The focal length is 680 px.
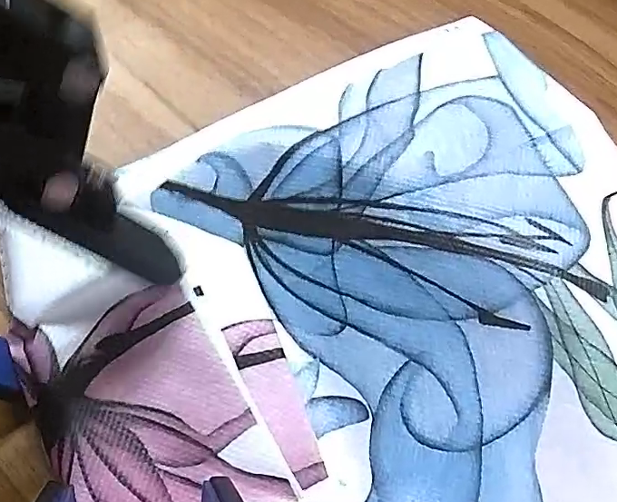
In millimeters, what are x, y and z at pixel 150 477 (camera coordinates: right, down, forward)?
(-40, 58, 162)

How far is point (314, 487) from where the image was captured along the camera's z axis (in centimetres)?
16.7

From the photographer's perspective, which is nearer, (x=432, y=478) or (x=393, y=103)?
(x=432, y=478)

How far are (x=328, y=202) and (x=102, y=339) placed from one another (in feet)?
0.270

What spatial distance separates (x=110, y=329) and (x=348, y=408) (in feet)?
0.236

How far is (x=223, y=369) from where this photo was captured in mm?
182

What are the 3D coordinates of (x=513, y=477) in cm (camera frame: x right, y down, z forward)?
(5.8, 5.8, 16.9)

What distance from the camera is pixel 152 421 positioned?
17.2 cm

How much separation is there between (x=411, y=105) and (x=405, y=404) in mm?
110

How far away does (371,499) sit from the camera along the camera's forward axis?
0.166 meters

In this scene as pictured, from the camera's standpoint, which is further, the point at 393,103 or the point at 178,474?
the point at 393,103

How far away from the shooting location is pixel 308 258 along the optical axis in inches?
8.01

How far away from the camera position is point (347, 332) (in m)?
0.190

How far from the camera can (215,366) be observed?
0.599ft

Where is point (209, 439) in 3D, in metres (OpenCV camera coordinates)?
(-0.026, 0.050, 0.171)

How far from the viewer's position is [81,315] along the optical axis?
0.189 metres

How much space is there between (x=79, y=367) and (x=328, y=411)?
2.80 inches

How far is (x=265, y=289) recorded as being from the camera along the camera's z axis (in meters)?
0.198
